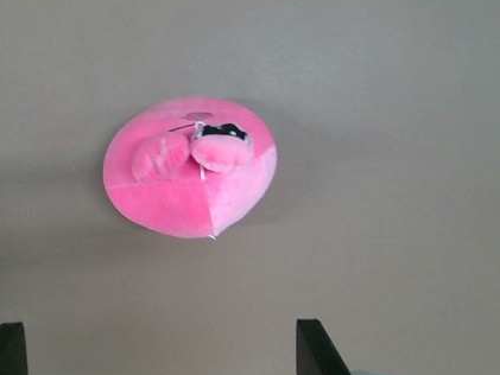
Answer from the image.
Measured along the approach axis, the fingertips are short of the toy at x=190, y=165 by 26cm.
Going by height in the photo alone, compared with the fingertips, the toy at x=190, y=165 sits higher.
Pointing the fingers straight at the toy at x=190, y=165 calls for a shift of 1cm to the right and 3cm up.
